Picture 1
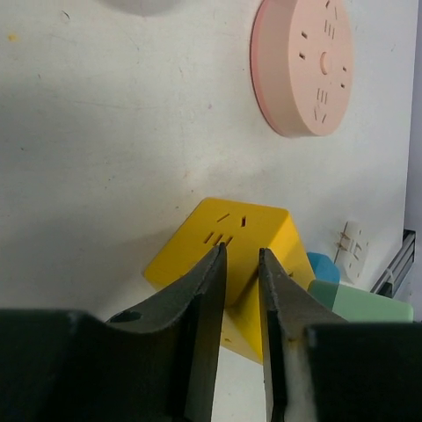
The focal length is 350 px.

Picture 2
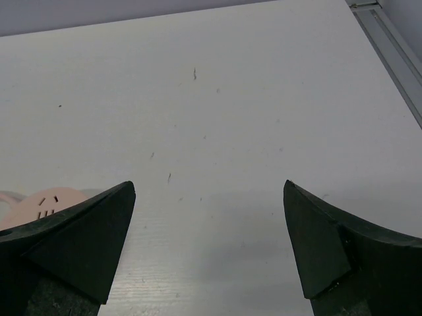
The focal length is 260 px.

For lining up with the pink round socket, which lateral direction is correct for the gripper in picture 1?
right
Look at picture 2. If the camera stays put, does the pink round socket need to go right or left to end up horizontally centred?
right
